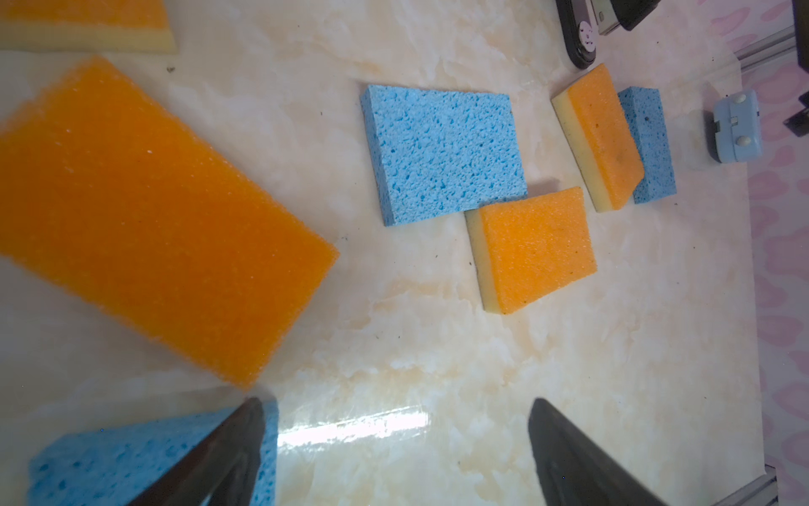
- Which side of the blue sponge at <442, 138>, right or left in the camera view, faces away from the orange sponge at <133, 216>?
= right
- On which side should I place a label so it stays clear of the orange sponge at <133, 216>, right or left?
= right
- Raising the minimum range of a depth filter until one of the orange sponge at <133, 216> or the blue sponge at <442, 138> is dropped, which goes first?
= the orange sponge
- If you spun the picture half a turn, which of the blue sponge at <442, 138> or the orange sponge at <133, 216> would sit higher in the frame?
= the orange sponge
